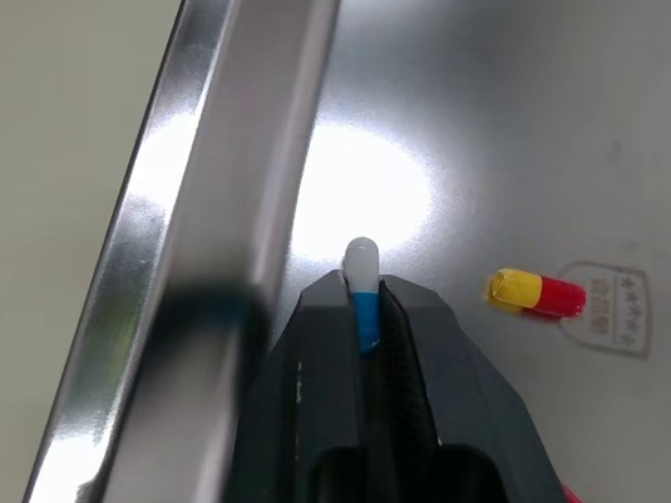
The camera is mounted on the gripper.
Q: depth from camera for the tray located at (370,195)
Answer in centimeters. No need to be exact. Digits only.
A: 12
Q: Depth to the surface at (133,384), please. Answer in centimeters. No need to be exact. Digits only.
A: 8
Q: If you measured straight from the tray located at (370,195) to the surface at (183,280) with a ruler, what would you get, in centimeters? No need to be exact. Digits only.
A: 5
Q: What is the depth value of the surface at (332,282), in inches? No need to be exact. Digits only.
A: 4
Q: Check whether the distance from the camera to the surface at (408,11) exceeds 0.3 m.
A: No.
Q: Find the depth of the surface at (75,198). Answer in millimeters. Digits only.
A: 115
